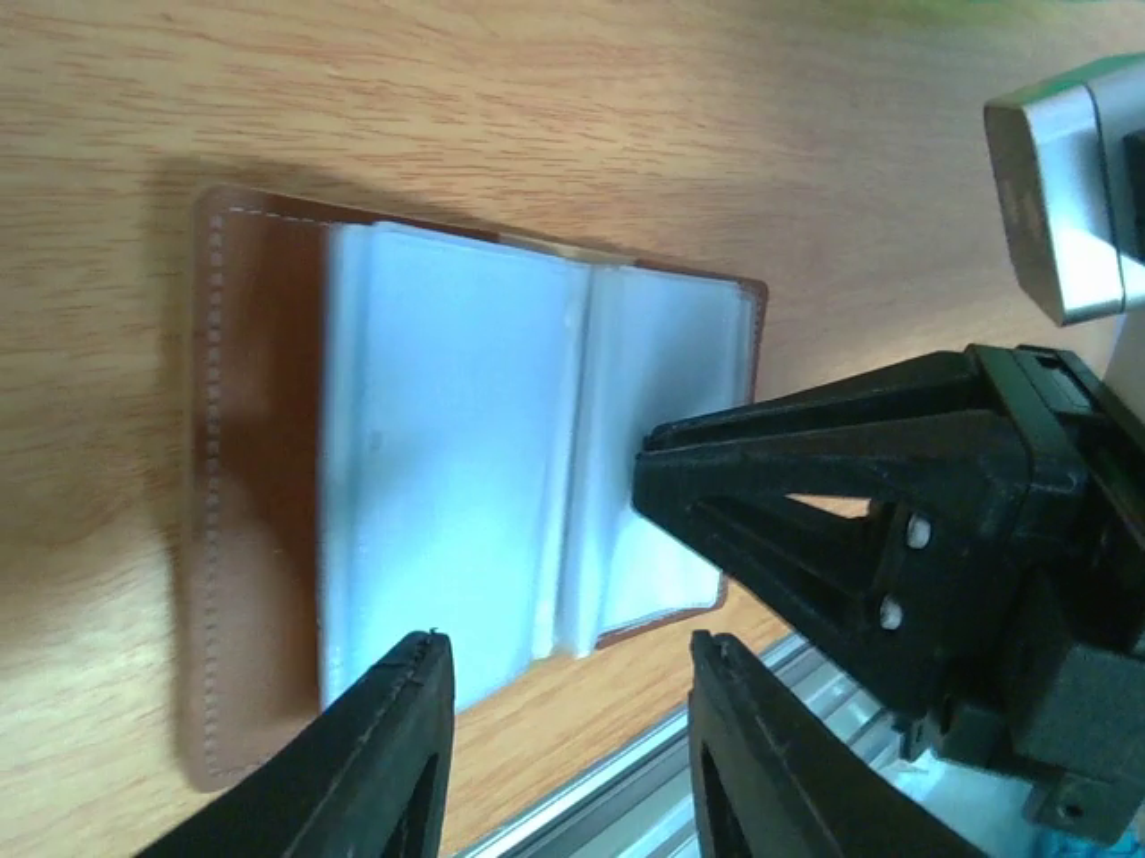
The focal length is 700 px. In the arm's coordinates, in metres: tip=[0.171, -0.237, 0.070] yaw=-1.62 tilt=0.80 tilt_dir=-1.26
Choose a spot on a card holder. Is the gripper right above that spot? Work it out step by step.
Card holder: at (247, 558)
Spot straight below the gripper: (387, 564)
Error right in the image ≈ -0.021 m
Error up in the image ≈ 0.004 m
Image right, in the arm's axes = (cos(yaw), sin(yaw)) = (cos(-1.62), sin(-1.62)) = (-0.049, -0.999)
Image up, in the arm's axes = (-sin(yaw), cos(yaw)) = (0.999, -0.049)
Move = error right × image right + error up × image up = -0.021 × (-0.049, -0.999) + 0.004 × (0.999, -0.049) = (0.005, 0.021) m
Goal = tip + move = (0.171, -0.237) + (0.005, 0.021) = (0.176, -0.216) m
Length of the move = √(0.005² + 0.021²) = 0.022 m
Lined up (within 0.02 m)? 0.022 ≥ 0.02, so no
